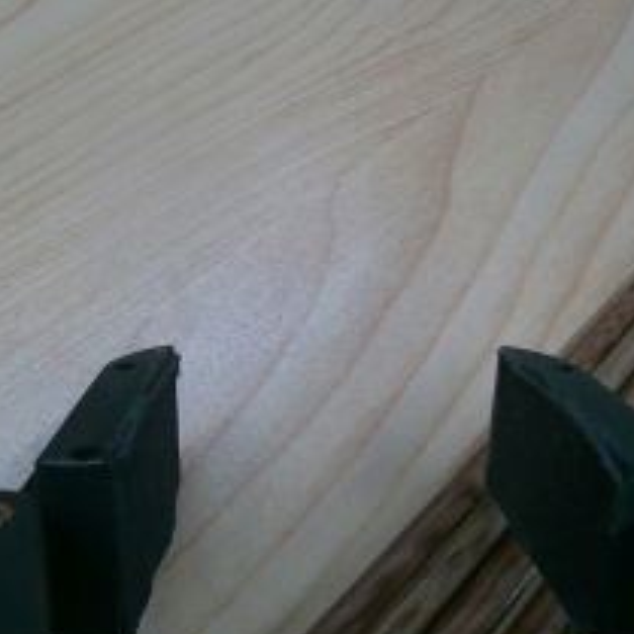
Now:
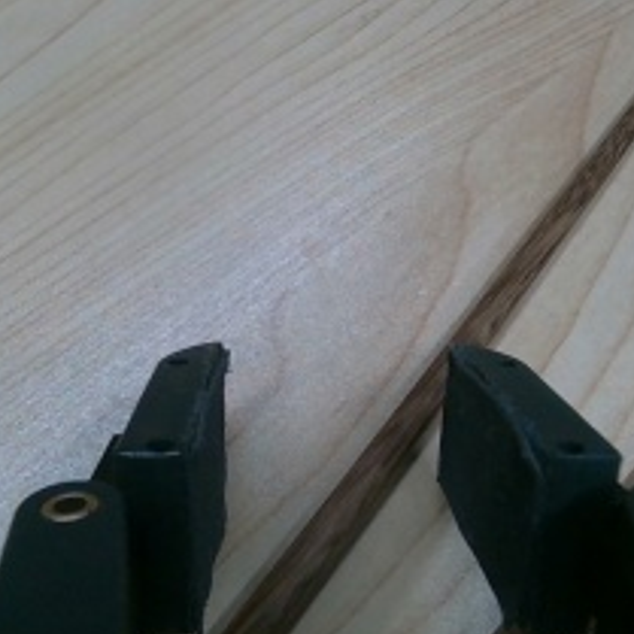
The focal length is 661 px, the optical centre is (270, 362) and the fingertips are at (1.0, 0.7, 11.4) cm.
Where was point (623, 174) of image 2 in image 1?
[486, 206]
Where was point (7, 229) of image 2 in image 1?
out of view
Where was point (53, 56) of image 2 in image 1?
out of view
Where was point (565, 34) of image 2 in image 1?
[439, 78]
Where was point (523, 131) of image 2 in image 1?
[394, 167]
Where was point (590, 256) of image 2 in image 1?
[451, 285]
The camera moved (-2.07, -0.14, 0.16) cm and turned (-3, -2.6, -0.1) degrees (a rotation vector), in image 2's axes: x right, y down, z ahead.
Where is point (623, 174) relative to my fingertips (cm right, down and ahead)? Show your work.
Match in image 1: (486, 206)
Lens distortion: small
Without the rotation = (486, 206) rotated by (3, 2.6, 0.1) degrees = (523, 167)
Shift in x = 523 - 623 = -100 px
Pixels from centre = 523 - 270 = 253 px
Depth = (focal length * move right - pixels from centre * move ahead) / shift = (661 * (-2.07) - 253 * 0.16) / (-100) = (-1368.27 - 40.48) / (-100) = -1408.75 / (-100) = 14.1 cm
Right of the camera = (x - centre x) * depth / focal length = (623 - 270) * 14.1 / 661 = 7.5 cm
Down from the camera = (y - centre y) * depth / focal length = (174 - 362) * 14.1 / 661 = -4.0 cm
From the fingertips = (right, down, depth) - fingertips = (7.5, -4.0, 14.1) - (1.0, 0.7, 11.4) = (6.5, -4.7, 2.7) cm
Is that point where the fingertips would close? no
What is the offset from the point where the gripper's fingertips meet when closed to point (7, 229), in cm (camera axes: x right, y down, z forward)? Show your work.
Match in image 1: out of view, so can't triangulate
Depth by eye: about 12.6 cm
Right of the camera = (x - centre x) * depth / focal length = (7 - 270) * 12.6 / 661 = -5.0 cm
Down from the camera = (y - centre y) * depth / focal length = (229 - 362) * 12.6 / 661 = -2.5 cm
From the fingertips = (right, down, depth) - fingertips = (-5.0, -2.5, 12.6) - (1.0, 0.7, 11.4) = (-6.0, -3.2, 1.2) cm
Is that point where the fingertips would close? no
